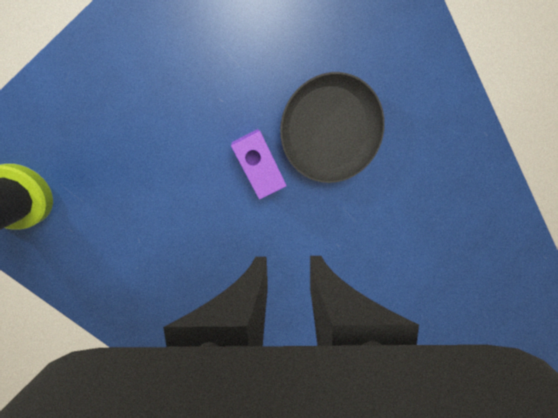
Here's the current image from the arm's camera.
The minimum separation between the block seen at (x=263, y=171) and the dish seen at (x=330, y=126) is 1.8 centimeters.
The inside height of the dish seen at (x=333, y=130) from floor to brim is 2.4 centimeters.
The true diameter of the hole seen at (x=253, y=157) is 2.1 centimeters.
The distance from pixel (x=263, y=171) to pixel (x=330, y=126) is 12.4 centimeters.
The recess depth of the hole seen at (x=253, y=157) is 3.2 centimeters.
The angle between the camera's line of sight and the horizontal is 70 degrees.
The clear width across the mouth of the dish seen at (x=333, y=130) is 14.4 centimeters.
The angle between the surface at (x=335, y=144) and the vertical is 90 degrees.
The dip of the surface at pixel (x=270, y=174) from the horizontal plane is 0 degrees.
